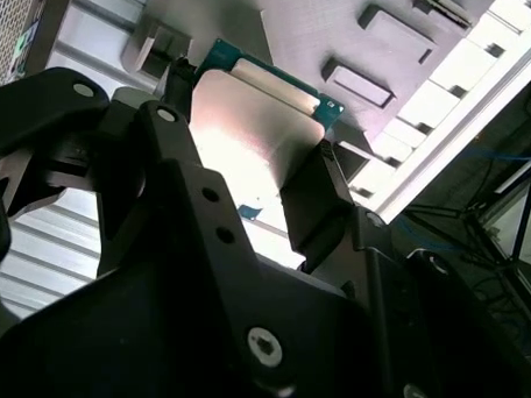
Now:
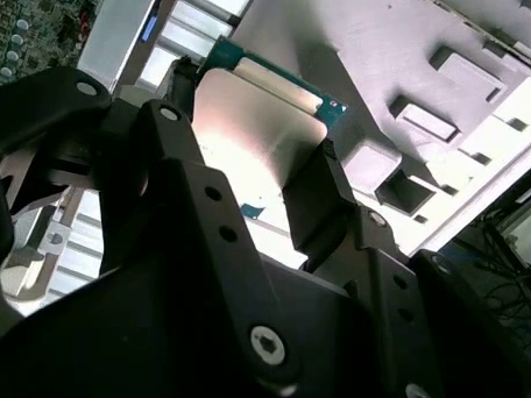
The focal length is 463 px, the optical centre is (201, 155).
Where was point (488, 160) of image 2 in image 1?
[430, 129]
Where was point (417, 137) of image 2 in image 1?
[352, 104]
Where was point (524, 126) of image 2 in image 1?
[464, 92]
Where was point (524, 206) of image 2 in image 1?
[505, 198]
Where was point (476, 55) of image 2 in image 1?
[407, 14]
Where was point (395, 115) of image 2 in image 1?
[325, 79]
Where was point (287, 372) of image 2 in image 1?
on the gripper
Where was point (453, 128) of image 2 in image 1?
[388, 93]
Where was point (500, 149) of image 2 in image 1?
[441, 118]
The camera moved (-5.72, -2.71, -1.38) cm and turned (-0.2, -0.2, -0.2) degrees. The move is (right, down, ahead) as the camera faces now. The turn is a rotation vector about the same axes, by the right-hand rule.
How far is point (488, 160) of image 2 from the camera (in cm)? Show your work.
In image 1: (430, 129)
Lens distortion: small
Without the rotation = (430, 129) rotated by (0.2, 0.2, 0.2) degrees = (432, 128)
Disparity in x = 432 − 488 = -56 px
Pixels from centre = 432 − 201 = 231 px
Depth = (focal length × move right − pixels from centre × move ahead) ÷ disparity = (463 × (-5.72) − 231 × (-1.38)) ÷ (-56) = (-2648.36 − (-318.78)) ÷ (-56) = -2329.58 ÷ (-56) = 41.6 cm
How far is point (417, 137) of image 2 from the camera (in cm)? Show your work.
In image 1: (352, 104)
Lens distortion: small
Without the rotation = (352, 104) rotated by (0.2, 0.2, 0.2) degrees = (354, 103)
Disparity in x = 354 − 417 = -63 px
Pixels from centre = 354 − 201 = 153 px
Depth = (focal length × move right − pixels from centre × move ahead) ÷ disparity = (463 × (-5.72) − 153 × (-1.38)) ÷ (-63) = (-2648.36 − (-211.14)) ÷ (-63) = -2437.22 ÷ (-63) = 38.7 cm
